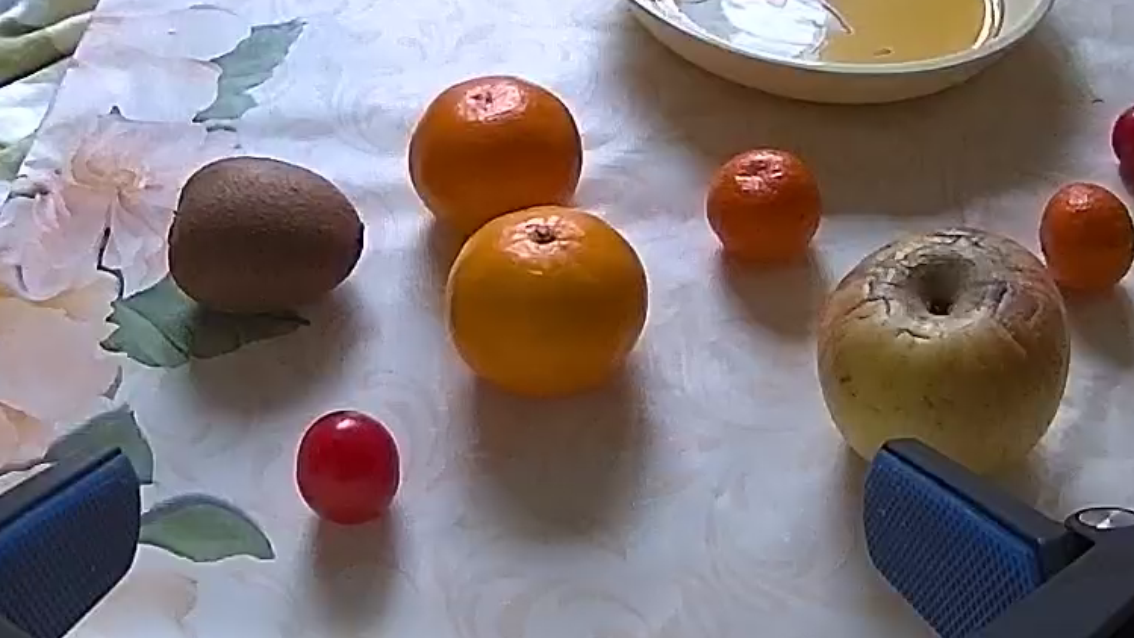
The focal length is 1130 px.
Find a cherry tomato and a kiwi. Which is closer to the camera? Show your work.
Cherry tomato: pixel (347, 465), depth ≈ 29.0 cm
Kiwi: pixel (264, 234), depth ≈ 34.0 cm
Comparison: 29.0 < 34.0
Answer: cherry tomato
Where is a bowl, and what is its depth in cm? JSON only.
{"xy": [821, 78], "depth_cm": 37.7}
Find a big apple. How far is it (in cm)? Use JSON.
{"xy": [942, 344], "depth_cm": 26.2}
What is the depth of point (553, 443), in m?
0.318
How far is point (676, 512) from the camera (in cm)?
29.8
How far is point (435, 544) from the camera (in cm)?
29.7
